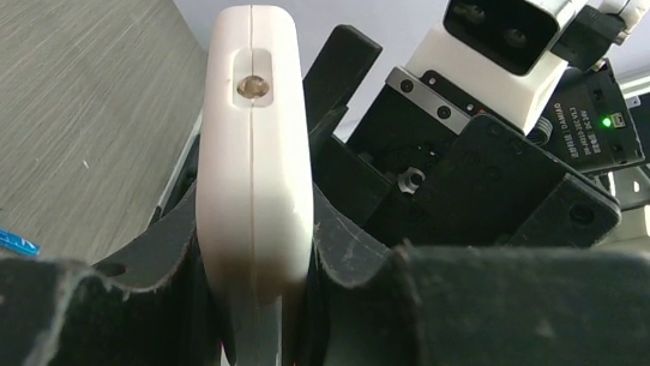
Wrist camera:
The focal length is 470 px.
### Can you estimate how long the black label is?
2.7 cm

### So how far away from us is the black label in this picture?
23.1 cm

